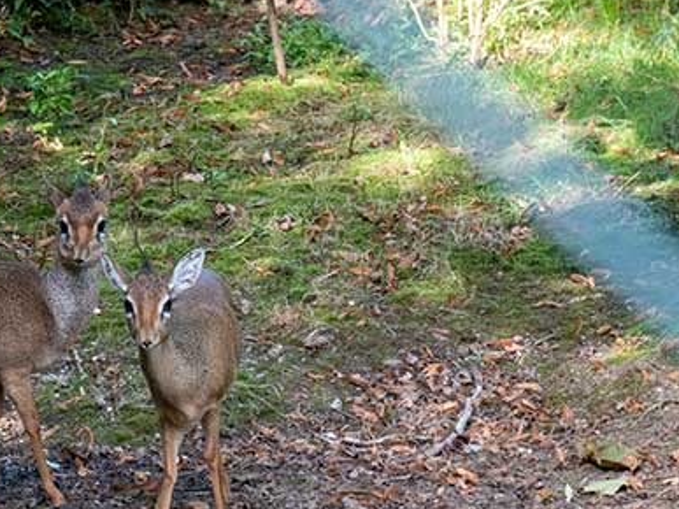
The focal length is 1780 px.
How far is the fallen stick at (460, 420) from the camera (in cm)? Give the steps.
Endpoints: (481, 375), (432, 456)
Real span ≈ 33.2 cm
Span in pixels = √((481 − 432)² + (456 − 375)²) = 95 px
Depth = focal length × real span ÷ span in pixels = 1780 × 33.2 ÷ 95 = 622.1 cm
